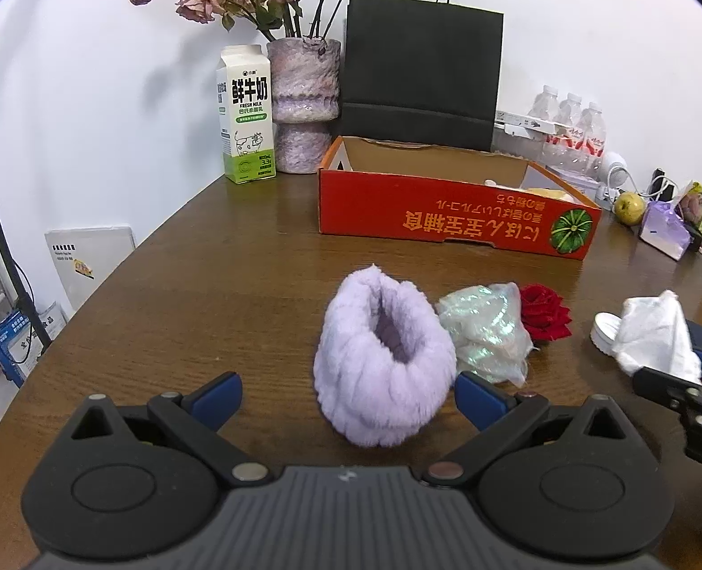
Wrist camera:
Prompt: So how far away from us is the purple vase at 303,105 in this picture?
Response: 475mm

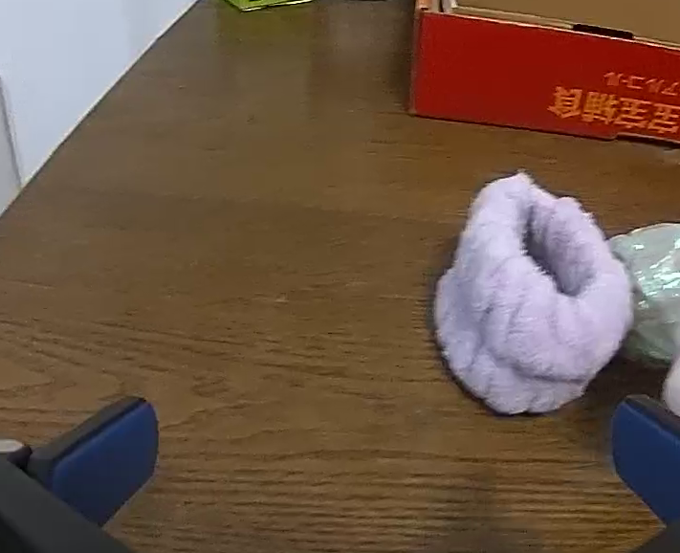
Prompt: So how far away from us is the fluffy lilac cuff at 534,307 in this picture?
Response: 231mm

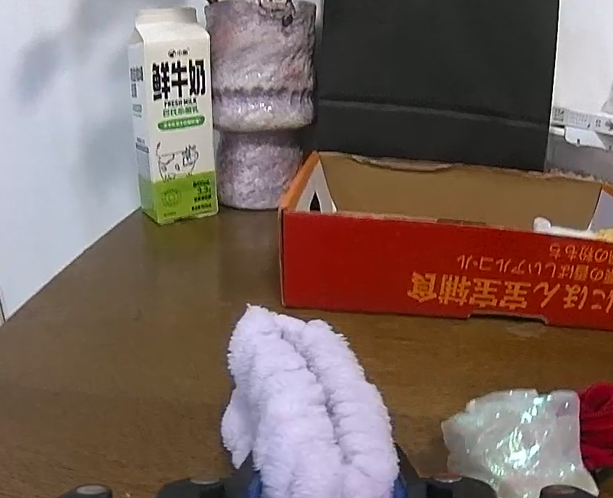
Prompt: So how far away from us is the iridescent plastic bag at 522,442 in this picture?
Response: 154mm

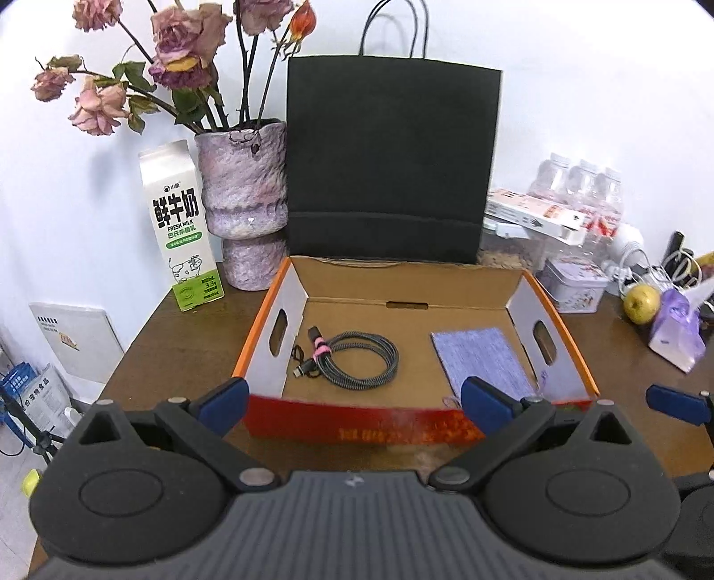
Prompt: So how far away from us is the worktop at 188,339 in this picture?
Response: 399mm

